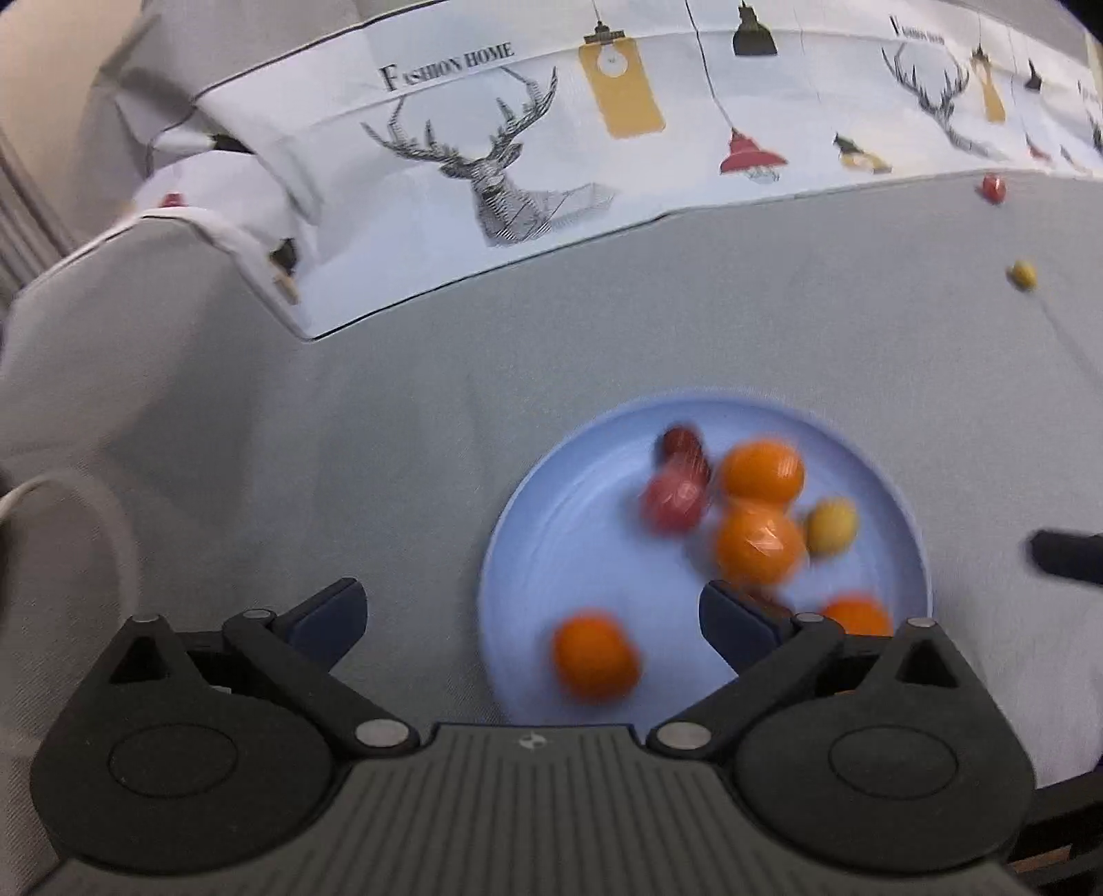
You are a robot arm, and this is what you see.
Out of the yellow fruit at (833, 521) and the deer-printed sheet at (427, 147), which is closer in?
the yellow fruit
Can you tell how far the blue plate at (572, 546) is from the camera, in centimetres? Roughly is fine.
23 cm
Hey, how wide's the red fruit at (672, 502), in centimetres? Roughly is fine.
3 cm
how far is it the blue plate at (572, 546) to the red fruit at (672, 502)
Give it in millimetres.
50 mm
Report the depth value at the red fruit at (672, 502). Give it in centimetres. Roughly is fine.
22 cm
